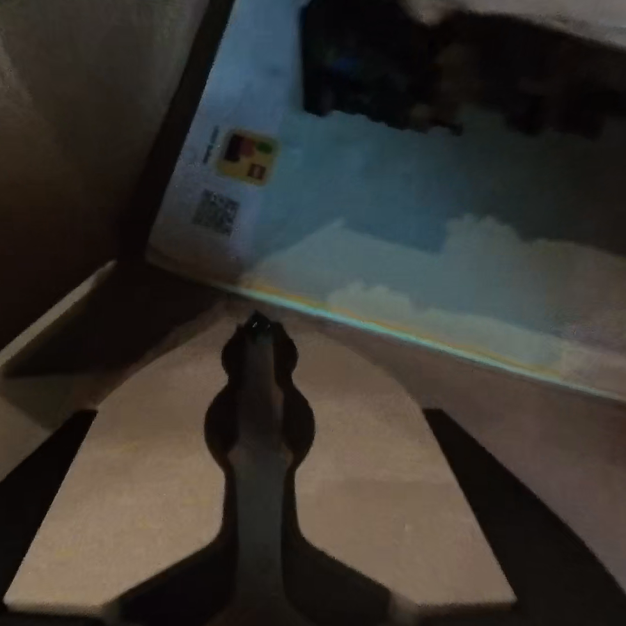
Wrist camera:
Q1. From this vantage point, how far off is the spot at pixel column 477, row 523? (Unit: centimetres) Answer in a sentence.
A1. The distance between the camera and the spot at pixel column 477, row 523 comes out to 7.4 centimetres.

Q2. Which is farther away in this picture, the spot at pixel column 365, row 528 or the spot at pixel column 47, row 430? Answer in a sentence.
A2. In terms of distance to the camera, between the spot at pixel column 365, row 528 and the spot at pixel column 47, row 430 the larger belongs to the spot at pixel column 47, row 430.

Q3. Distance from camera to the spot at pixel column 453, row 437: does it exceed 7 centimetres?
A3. Yes.

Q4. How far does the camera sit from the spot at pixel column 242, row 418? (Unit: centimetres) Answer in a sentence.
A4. Relative to the camera, the spot at pixel column 242, row 418 sits at a depth of 14.9 centimetres.

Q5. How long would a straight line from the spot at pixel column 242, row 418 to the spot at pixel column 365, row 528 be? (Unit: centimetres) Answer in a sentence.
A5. Measured in 3D, the distance from the spot at pixel column 242, row 418 to the spot at pixel column 365, row 528 is 8.3 centimetres.

